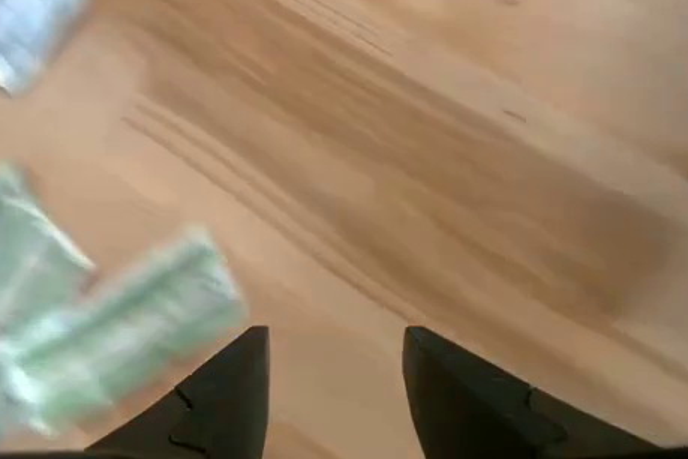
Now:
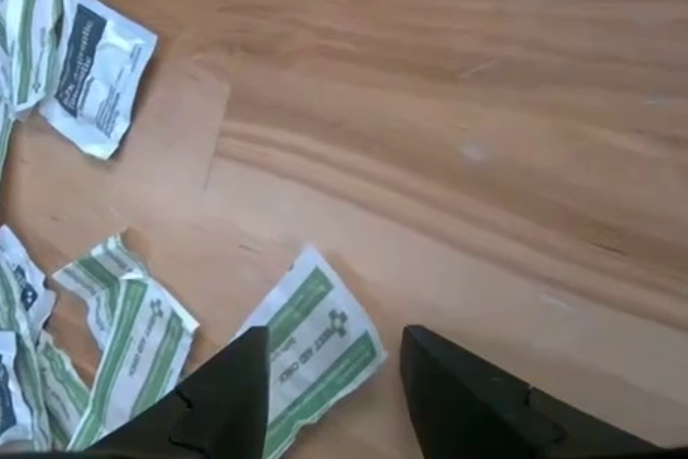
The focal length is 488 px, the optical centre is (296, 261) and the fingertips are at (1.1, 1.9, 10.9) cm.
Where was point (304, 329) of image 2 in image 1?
[187, 286]
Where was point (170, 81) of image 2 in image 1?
[93, 38]
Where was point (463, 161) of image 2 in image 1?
[316, 189]
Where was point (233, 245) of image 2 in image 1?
[128, 202]
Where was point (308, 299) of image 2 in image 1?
[192, 262]
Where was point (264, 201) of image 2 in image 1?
[163, 174]
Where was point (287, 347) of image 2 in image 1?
[171, 297]
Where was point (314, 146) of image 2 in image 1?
[214, 144]
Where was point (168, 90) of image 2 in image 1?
[90, 46]
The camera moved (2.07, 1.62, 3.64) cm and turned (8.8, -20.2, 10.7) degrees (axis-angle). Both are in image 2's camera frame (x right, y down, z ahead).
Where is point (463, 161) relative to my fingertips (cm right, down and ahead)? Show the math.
Match in image 1: (316, 189)
Lens distortion: small
Corrected for the turn = (316, 189) rotated by (-8.8, 20.2, -10.7) degrees = (489, 243)
Parallax in y = 243 - 161 = 82 px
Pixels from centre = 243 - 261 = -18 px
Depth = (focal length * move down - pixels from centre * move ahead) / parallax = (488 * 1.62 - (-18) * 3.64) / 82 = (790.56 - (-65.52)) / 82 = 856.08 / 82 = 10.4 cm
Right of the camera = (x - centre x) * depth / focal length = (463 - 296) * 10.4 / 488 = 3.6 cm
Down from the camera = (y - centre y) * depth / focal length = (161 - 261) * 10.4 / 488 = -2.1 cm
From the fingertips = (right, down, depth) - fingertips = (3.6, -2.1, 10.4) - (1.1, 1.9, 10.9) = (2.5, -4.0, -0.5) cm
Would closing now pinch that exact spot? no
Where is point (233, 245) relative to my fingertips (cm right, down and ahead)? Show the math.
Match in image 1: (128, 202)
Lens distortion: small
Corrected for the turn = (128, 202) rotated by (-8.8, 20.2, -10.7) degrees = (305, 293)
Parallax in x = 305 - 233 = 72 px
Pixels from centre = 305 - 296 = 9 px
Depth = (focal length * move right - pixels from centre * move ahead) / parallax = (488 * 2.07 - 9 * 3.64) / 72 = (1010.16 - 32.76) / 72 = 977.4 / 72 = 13.6 cm
Right of the camera = (x - centre x) * depth / focal length = (233 - 296) * 13.6 / 488 = -1.8 cm
Down from the camera = (y - centre y) * depth / focal length = (245 - 261) * 13.6 / 488 = -0.4 cm
From the fingertips = (right, down, depth) - fingertips = (-1.8, -0.4, 13.6) - (1.1, 1.9, 10.9) = (-2.9, -2.3, 2.7) cm
Would closing now pinch that exact spot? no
